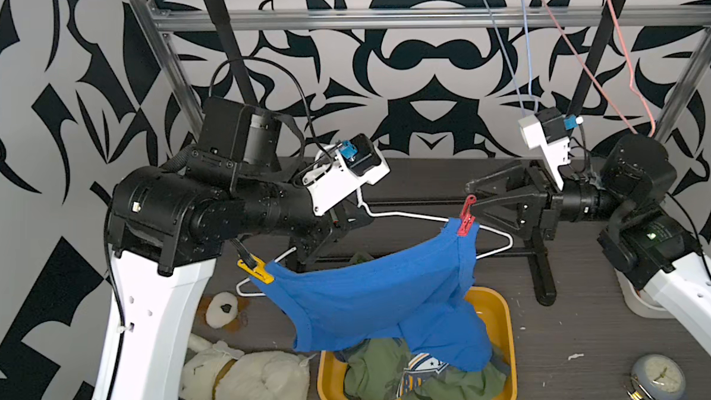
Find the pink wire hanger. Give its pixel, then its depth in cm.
(607, 95), 115.3 cm
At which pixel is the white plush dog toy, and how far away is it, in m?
(267, 391), 0.741 m
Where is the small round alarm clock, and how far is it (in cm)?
(662, 376), 82.7 cm
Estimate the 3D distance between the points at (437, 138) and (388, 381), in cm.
66.0
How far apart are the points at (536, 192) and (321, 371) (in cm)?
51.7
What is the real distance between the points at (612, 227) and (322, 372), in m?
0.549
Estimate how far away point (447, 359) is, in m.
0.783
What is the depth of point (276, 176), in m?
0.461
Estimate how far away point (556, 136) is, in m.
0.511
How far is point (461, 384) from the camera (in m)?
0.777
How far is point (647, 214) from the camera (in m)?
0.553
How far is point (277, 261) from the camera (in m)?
0.574
